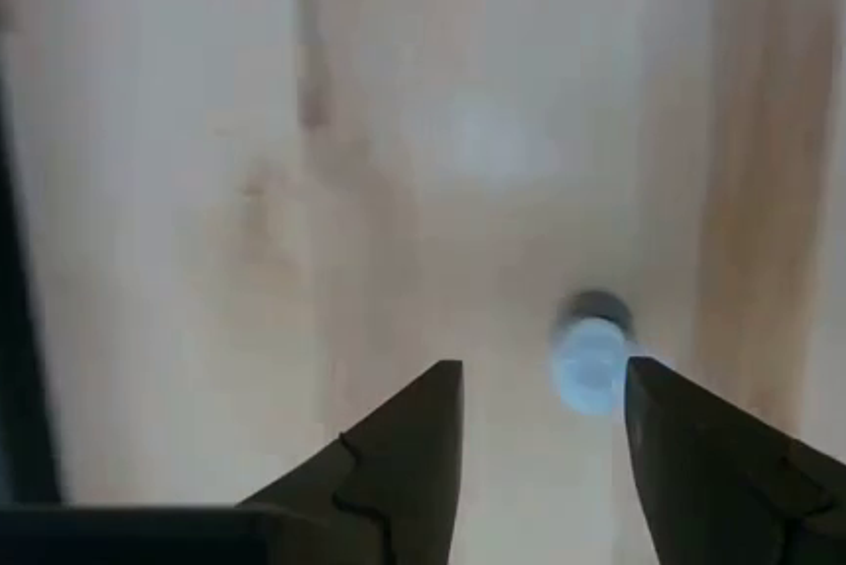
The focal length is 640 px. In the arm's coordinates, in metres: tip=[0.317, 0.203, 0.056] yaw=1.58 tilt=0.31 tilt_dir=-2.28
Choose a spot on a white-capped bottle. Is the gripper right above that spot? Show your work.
White-capped bottle: pixel (589, 357)
Spot straight below the gripper: (565, 358)
Gap right in the picture: about 0.005 m
Gap up in the picture: about 0.001 m
Picture right, in the arm's axes = (cos(yaw), sin(yaw)) = (cos(1.58), sin(1.58)) = (-0.009, 1.000)
Picture up, in the arm's axes = (-sin(yaw), cos(yaw)) = (-1.000, -0.009)
Move = gap right * picture right + gap up * picture up = 0.005 * (-0.009, 1.000) + 0.001 * (-1.000, -0.009) = (-0.001, 0.005) m
New position = tip + move = (0.317, 0.203) + (-0.001, 0.005) = (0.316, 0.208) m
Length of the move = sqrt((-0.001)^2 + 0.005^2) = 0.005 m
Lined up (within 0.02 m)? 0.005 < 0.02, so yes
